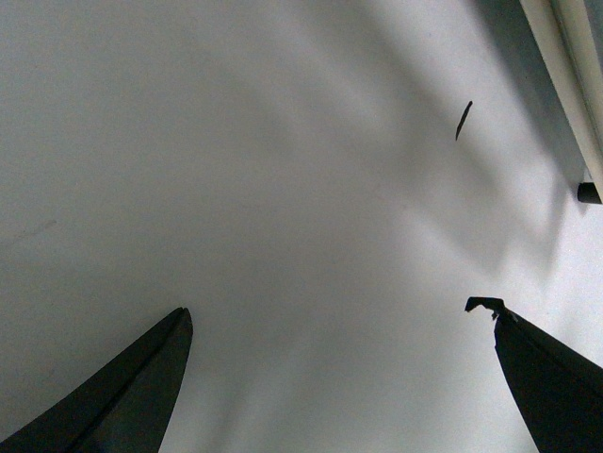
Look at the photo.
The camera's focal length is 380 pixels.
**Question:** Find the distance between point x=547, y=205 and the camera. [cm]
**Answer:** 26.3 cm

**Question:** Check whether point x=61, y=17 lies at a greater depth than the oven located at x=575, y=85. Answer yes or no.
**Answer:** No

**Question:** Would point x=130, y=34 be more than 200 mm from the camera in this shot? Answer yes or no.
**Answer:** No

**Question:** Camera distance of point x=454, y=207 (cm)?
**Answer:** 18.1 cm

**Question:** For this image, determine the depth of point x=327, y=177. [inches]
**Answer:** 5.0 in

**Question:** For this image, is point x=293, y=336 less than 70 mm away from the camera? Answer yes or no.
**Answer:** No

